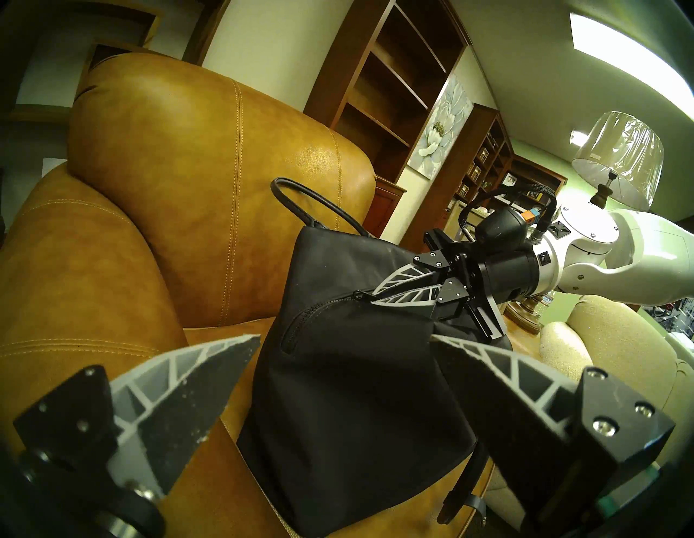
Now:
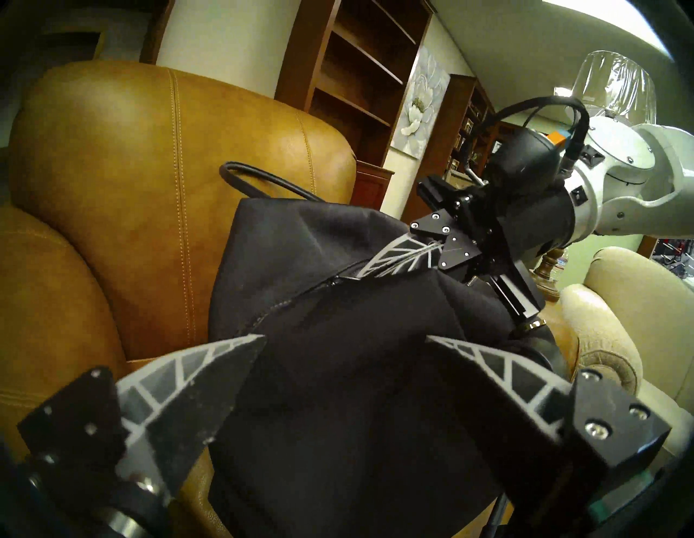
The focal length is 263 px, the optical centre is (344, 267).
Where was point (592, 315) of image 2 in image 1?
[566, 351]
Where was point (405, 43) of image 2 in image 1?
[436, 70]
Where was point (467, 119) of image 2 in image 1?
[483, 149]
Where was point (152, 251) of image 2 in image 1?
[206, 240]
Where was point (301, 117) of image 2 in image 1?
[337, 140]
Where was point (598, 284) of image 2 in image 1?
[579, 324]
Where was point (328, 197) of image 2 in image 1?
[350, 211]
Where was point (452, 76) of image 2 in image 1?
[476, 106]
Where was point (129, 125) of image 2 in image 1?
[200, 131]
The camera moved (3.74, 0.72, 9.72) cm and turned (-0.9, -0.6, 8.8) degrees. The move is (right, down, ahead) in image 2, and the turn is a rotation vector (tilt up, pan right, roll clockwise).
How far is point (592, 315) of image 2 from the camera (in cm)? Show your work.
Match in image 1: (566, 351)
Lens distortion: too large to triangulate
Depth: about 70.0 cm
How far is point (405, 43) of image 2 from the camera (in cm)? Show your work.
Match in image 1: (436, 70)
Lens distortion: too large to triangulate
Depth: about 174.8 cm
